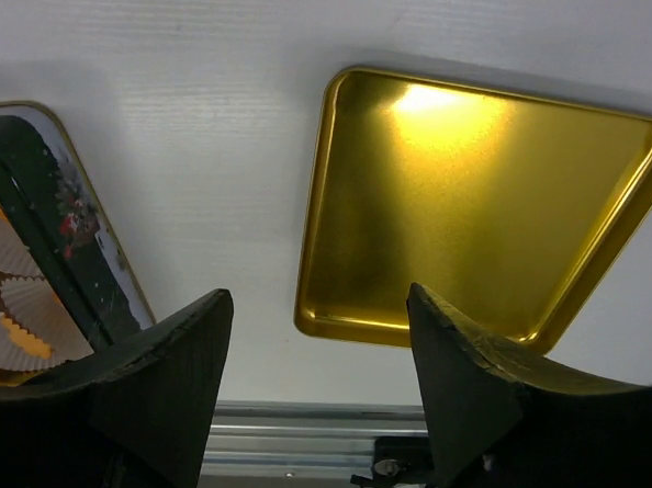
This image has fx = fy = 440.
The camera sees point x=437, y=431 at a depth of 11cm.
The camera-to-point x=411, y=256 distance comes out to 26cm.
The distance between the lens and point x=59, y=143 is 21cm.
